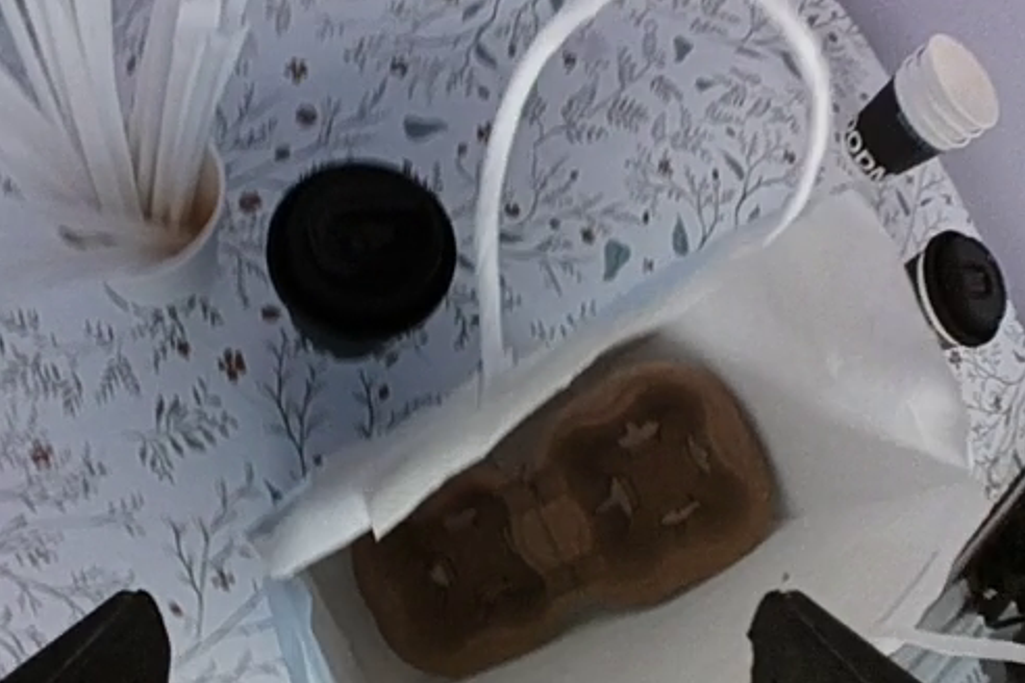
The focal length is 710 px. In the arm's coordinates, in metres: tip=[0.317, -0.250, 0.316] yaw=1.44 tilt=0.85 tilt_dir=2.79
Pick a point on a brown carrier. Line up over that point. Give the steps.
Brown carrier: at (578, 511)
Where the gripper would land: (324, 573)
Offset right in the image ≈ 0.116 m
Offset up in the image ≈ 0.032 m
Image right, in the arm's axes = (cos(yaw), sin(yaw)) = (cos(1.44), sin(1.44)) = (0.130, 0.991)
Image up, in the arm's axes = (-sin(yaw), cos(yaw)) = (-0.991, 0.130)
Move = offset right × image right + offset up × image up = 0.116 × (0.130, 0.991) + 0.032 × (-0.991, 0.130) = (-0.017, 0.119) m
Target = tip + move = (0.317, -0.250) + (-0.017, 0.119) = (0.300, -0.131) m
Length of the move = √((-0.017)² + 0.119²) = 0.120 m
Lined up before moving (within 0.02 m)? 0.120 ≥ 0.02, so no
